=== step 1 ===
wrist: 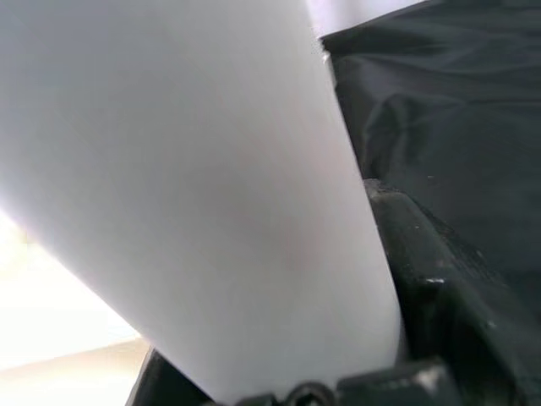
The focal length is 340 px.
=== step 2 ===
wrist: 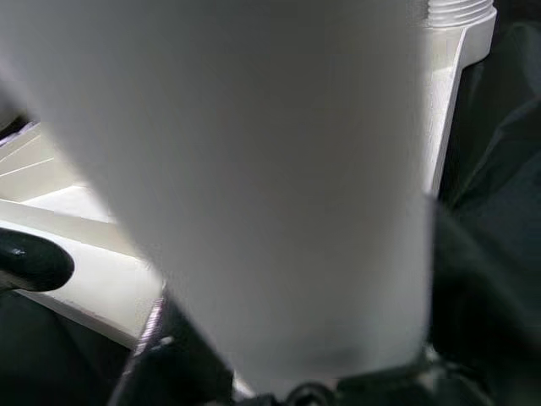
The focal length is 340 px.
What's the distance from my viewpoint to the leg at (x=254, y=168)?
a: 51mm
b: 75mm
a
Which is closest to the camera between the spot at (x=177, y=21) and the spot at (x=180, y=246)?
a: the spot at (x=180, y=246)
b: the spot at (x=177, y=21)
b
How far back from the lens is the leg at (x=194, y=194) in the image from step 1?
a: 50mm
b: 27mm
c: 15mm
a
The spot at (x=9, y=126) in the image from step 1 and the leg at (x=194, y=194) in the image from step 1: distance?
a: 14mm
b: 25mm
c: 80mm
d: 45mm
b
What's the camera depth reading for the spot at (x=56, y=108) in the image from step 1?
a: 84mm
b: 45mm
b
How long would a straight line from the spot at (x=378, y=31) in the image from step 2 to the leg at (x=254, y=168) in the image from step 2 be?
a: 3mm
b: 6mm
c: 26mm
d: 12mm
c
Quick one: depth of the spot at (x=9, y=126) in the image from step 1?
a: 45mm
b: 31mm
a
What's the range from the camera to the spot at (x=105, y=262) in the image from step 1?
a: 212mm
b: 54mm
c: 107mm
b
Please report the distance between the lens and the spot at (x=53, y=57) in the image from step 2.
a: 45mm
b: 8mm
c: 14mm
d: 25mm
a
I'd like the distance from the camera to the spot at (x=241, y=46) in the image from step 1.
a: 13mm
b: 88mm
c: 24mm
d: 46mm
d
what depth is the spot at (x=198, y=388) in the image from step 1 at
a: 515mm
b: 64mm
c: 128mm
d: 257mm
b
